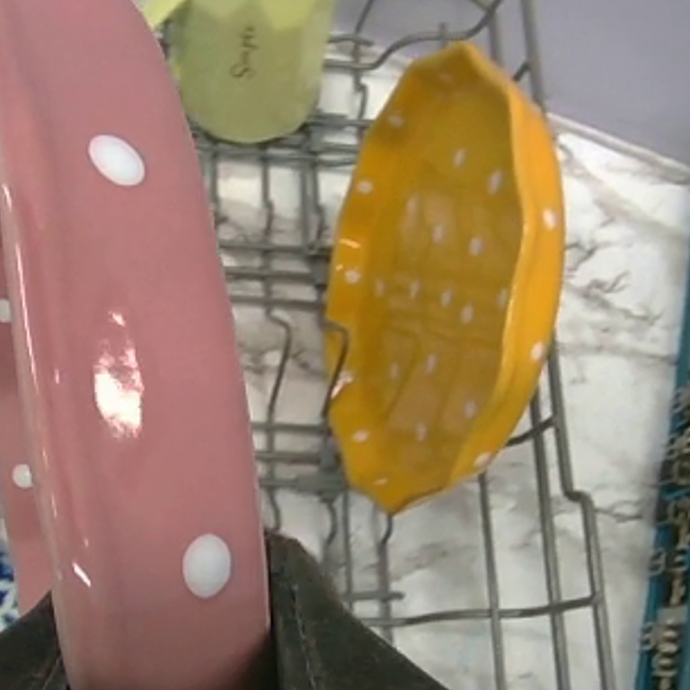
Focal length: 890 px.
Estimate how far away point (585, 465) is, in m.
0.491
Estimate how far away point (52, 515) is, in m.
0.092
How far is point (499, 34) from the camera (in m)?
0.484
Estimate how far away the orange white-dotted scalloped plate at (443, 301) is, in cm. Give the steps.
Actual size: about 17.4 cm
Edges: (414, 500), (478, 52)
Size in pixels = sqrt((478 - 414)^2 + (500 - 52)^2) = 453 px
Depth = focal length * actual size / size in pixels = 890 * 17.4 / 453 = 34.2 cm
